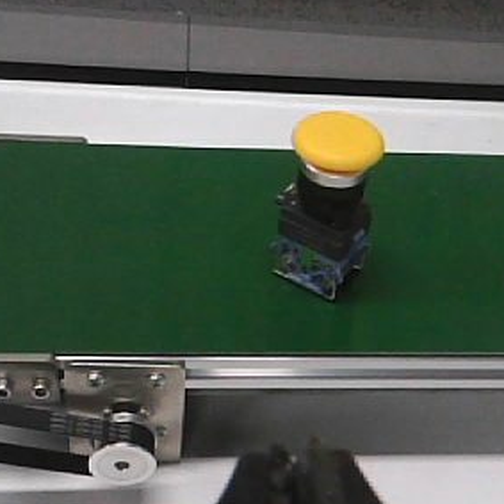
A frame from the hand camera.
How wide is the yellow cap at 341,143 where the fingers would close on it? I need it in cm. Probably around 3.6 cm.
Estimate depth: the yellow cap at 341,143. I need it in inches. I'd say 13.6 in.
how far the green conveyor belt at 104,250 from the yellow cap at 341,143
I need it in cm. Roughly 12.6 cm.
